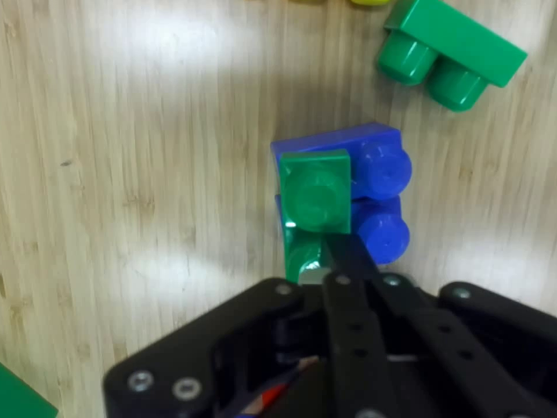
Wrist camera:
In this image, the point at (533, 286) is behind the point at (152, 149) by roughly forty-four millimetres.
Relative to the point at (293, 360), the point at (214, 116) is further back by one hundred seventeen millimetres.
The point at (202, 173) sits deeper in the scene than the point at (243, 327), by one hundred forty-seven millimetres.
The photo places the point at (47, 217) at a depth of two hundred forty-nine millimetres.
The point at (152, 149) and the point at (214, 116) sit about forty millimetres from each other.
